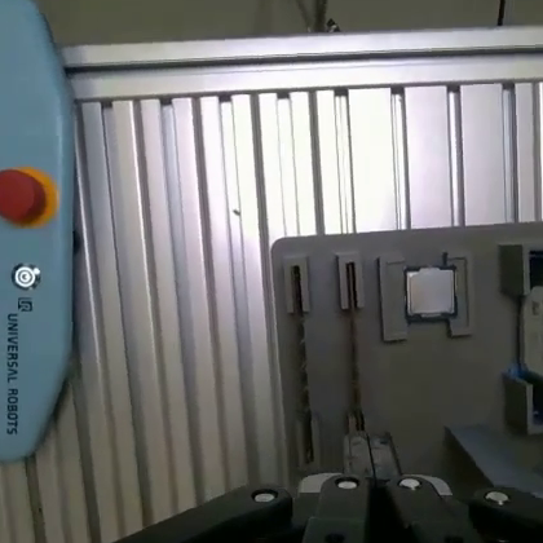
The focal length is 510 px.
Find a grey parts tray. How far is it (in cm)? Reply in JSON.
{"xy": [398, 321], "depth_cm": 35.2}
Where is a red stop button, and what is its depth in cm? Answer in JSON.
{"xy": [16, 197], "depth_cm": 29.6}
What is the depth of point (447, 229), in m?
0.356
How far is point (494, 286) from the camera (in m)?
0.360
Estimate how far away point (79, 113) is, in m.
0.342
